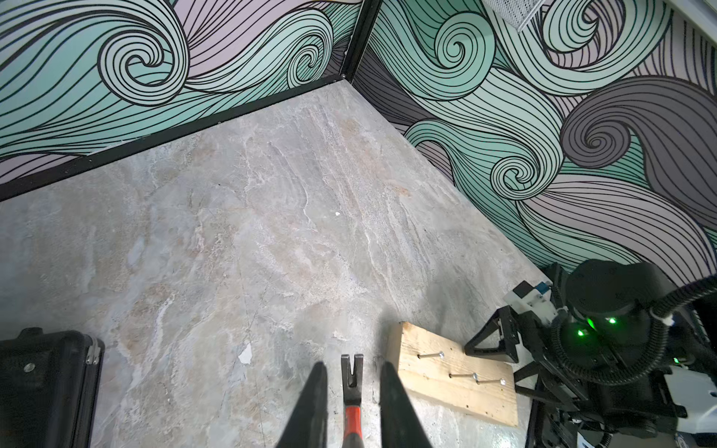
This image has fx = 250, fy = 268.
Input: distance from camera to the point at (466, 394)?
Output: 14.0 inches.
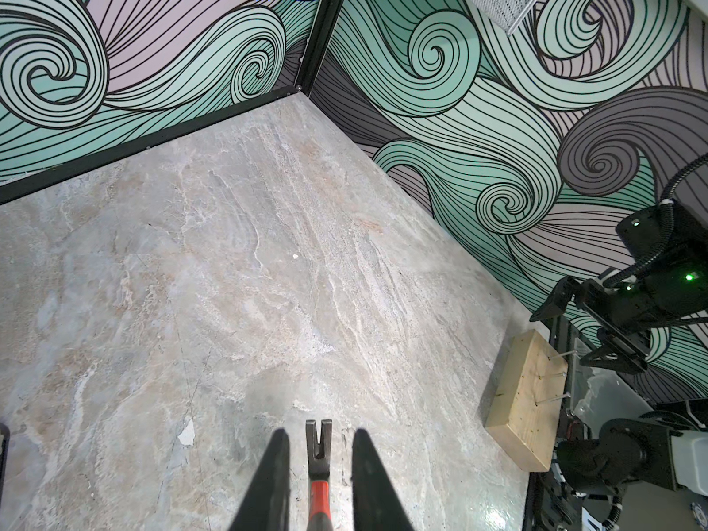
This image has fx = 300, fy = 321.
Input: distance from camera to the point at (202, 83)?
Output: 18.6 inches.
